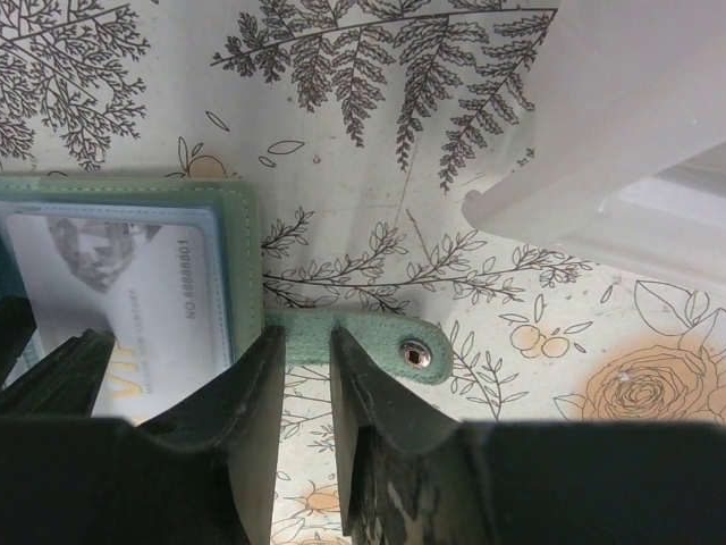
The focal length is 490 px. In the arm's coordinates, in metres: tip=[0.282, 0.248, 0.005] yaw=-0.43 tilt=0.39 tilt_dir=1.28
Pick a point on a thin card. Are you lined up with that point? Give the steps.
Thin card: at (115, 273)
Going straight down, the gripper lands at: (306, 334)
Gap right in the picture ~ -0.052 m
Gap up in the picture ~ 0.025 m
Picture right, in the arm's axes = (cos(yaw), sin(yaw)) = (cos(-0.43), sin(-0.43)) = (0.909, -0.417)
Picture up, in the arm's axes = (-sin(yaw), cos(yaw)) = (0.417, 0.909)
Move = gap right * picture right + gap up * picture up = -0.052 * (0.909, -0.417) + 0.025 * (0.417, 0.909) = (-0.037, 0.044) m
New position = tip + move = (0.282, 0.248) + (-0.037, 0.044) = (0.245, 0.292) m
Length of the move = sqrt((-0.037)**2 + 0.044**2) = 0.057 m
Lined up (within 0.02 m)? 0.057 >= 0.02, so no
